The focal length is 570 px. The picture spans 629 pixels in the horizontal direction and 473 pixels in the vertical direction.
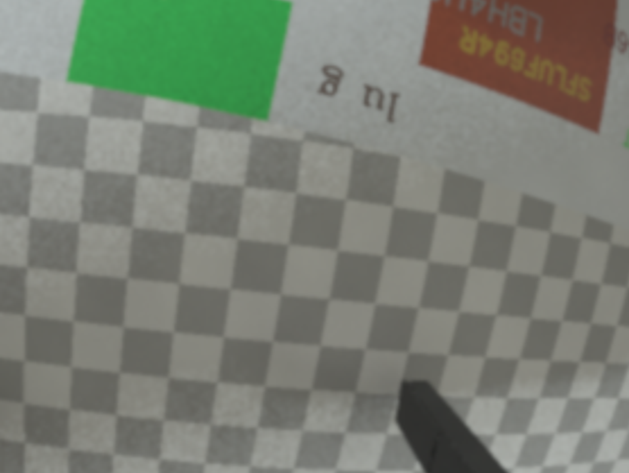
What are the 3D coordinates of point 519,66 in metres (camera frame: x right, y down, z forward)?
(0.047, -0.038, 0.120)

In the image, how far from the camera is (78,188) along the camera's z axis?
104mm

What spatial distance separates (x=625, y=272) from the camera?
0.139 metres

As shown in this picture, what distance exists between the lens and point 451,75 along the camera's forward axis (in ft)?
0.384

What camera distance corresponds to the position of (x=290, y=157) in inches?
4.43

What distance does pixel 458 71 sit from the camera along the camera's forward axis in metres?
0.117

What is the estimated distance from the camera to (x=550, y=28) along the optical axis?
121mm

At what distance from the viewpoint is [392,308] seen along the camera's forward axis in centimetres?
12.4

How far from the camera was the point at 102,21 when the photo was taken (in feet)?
0.324

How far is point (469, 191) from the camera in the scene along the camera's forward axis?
12.3 centimetres
